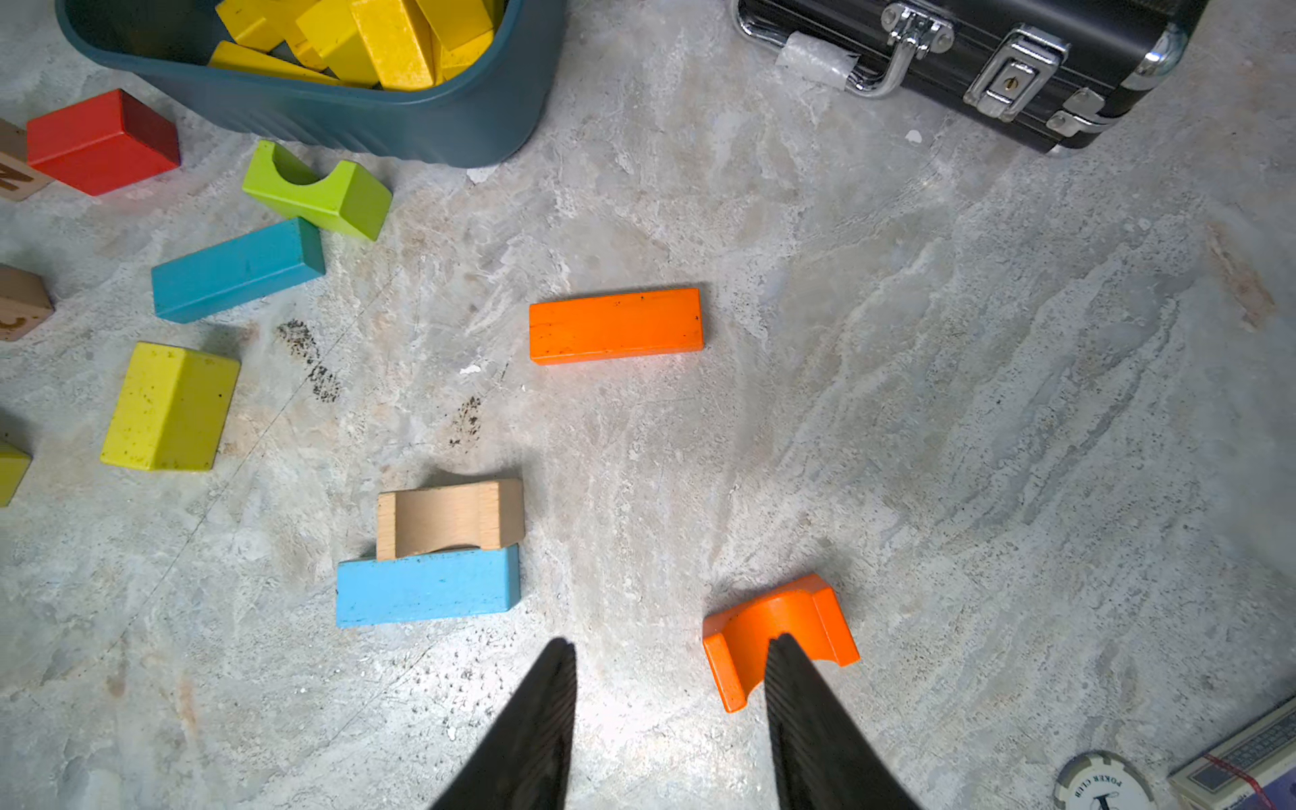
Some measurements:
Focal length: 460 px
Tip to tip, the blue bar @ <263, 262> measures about 9.3 centimeters.
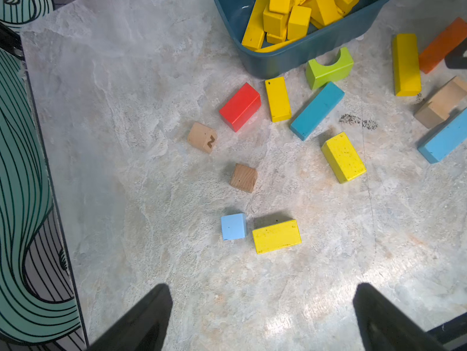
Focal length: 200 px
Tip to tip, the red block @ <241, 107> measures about 6.1 centimeters.
